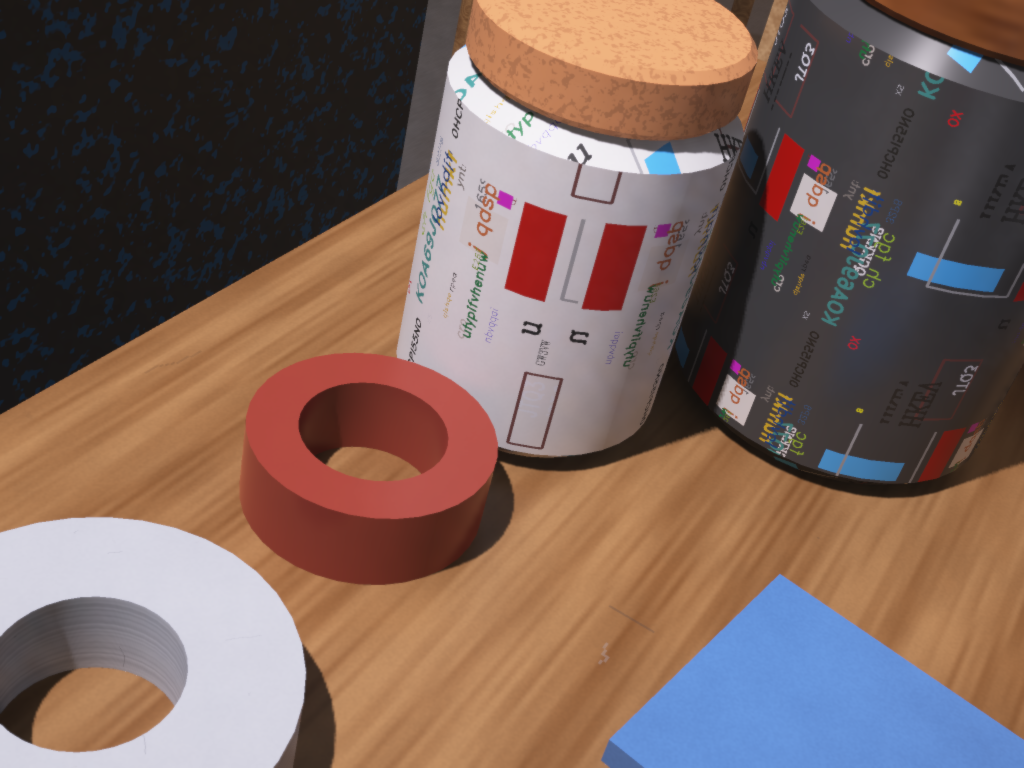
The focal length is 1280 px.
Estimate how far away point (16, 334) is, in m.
0.48
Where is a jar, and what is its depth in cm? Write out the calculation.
Pixel: (573, 209)
Endpoints: (425, 192), (707, 244)
Size in the image = √((707 − 425)² + (244 − 192)²) = 287 px
True size ≈ 6.3 cm
Distance = focal length × true size ÷ size in the image = 1280 × 6.3 ÷ 287 = 28.1 cm
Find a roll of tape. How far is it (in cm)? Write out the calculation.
Pixel: (354, 511)
Endpoints: (243, 450), (488, 487)
Size in the image = √((488 − 243)² + (487 − 450)²) = 248 px
True size ≈ 5.1 cm
Distance = focal length × true size ÷ size in the image = 1280 × 5.1 ÷ 248 = 26.3 cm
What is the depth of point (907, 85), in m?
0.26
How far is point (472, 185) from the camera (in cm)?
26.6
